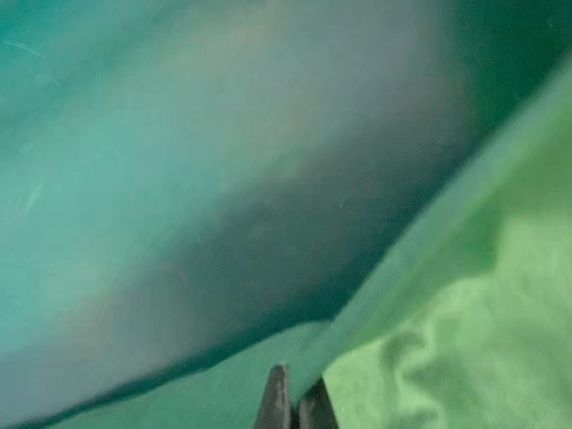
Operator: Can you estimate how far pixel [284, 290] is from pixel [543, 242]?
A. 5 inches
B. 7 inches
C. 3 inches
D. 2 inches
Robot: A
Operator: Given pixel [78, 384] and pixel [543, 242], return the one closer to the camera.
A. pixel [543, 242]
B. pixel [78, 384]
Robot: A
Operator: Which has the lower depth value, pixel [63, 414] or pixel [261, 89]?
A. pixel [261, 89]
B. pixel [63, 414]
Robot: A
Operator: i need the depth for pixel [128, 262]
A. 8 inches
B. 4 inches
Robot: A
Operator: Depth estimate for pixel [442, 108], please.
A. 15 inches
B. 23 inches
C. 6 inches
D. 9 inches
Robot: C
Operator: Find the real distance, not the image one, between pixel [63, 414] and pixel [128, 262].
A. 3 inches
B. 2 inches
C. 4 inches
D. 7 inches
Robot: C
